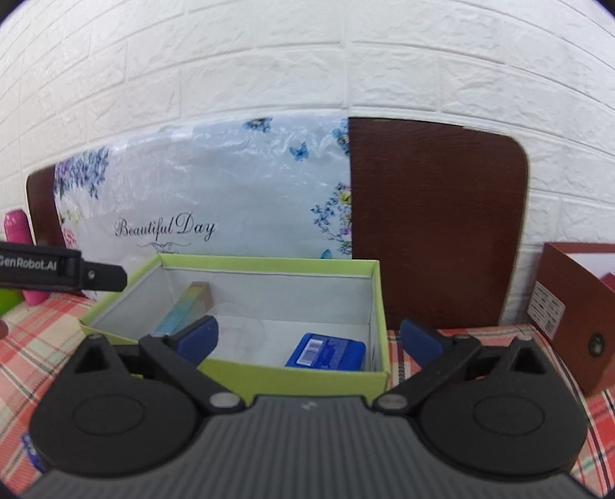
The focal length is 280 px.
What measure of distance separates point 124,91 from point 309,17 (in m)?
0.27

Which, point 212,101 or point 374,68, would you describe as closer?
point 374,68

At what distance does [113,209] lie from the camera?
33.5 centimetres

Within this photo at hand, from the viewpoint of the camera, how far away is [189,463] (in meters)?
0.04

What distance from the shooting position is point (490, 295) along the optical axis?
0.990 feet

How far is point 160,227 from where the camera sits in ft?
1.09

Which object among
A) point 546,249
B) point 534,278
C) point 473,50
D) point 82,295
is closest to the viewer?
point 473,50

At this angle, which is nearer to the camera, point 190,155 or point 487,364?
point 487,364

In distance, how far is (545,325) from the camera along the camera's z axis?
10.25 inches

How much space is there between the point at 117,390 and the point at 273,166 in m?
0.27

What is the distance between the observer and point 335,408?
0.05m

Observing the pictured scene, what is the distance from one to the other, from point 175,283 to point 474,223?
0.38m

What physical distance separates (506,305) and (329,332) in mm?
237

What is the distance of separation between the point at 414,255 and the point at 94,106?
0.50 metres

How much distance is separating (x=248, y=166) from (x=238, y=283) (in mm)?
138

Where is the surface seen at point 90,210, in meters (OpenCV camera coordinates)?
(-0.332, -0.057, 0.342)

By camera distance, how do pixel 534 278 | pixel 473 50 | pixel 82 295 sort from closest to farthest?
1. pixel 473 50
2. pixel 534 278
3. pixel 82 295

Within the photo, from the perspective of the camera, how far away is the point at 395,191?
0.28 meters

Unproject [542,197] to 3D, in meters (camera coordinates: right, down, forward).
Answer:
(0.303, -0.065, 0.273)

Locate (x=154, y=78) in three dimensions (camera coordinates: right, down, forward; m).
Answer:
(-0.202, -0.225, 0.287)

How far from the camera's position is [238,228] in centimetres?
31.8

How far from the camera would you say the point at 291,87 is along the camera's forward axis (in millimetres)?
278
